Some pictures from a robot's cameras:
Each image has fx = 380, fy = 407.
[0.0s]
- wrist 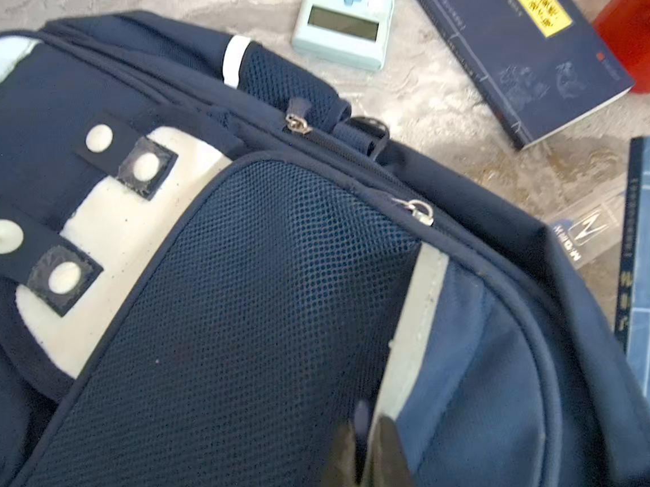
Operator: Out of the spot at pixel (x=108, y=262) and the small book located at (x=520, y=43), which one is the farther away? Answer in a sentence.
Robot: The small book located at (x=520, y=43) is further.
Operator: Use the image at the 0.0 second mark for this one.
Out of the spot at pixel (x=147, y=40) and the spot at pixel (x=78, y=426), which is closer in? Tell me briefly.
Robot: the spot at pixel (x=78, y=426)
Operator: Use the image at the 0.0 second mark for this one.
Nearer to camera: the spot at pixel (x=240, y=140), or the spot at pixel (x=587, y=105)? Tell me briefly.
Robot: the spot at pixel (x=240, y=140)
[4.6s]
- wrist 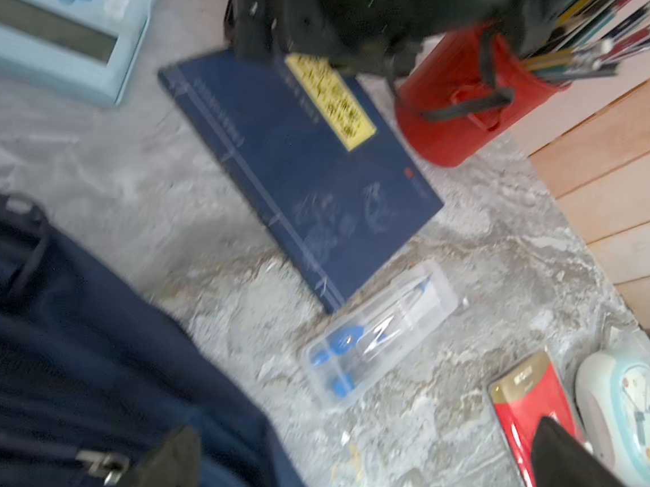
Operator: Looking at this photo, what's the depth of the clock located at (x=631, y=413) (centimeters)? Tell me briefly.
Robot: 30.0 centimetres.
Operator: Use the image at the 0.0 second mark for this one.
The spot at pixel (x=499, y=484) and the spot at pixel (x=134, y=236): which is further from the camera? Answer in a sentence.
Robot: I think the spot at pixel (x=134, y=236).
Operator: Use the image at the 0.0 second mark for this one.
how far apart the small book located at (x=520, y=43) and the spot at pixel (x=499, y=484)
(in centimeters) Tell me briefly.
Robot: Around 36.3 centimetres.
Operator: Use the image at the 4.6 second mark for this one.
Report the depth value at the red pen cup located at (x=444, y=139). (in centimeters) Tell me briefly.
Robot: Maybe 31.6 centimetres.
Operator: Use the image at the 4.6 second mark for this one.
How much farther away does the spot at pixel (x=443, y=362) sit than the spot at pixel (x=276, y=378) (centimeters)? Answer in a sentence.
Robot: I'd say 5.2 centimetres.
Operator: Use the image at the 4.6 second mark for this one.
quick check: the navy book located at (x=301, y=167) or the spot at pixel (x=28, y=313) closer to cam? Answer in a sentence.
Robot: Pretty sure it's the spot at pixel (x=28, y=313).
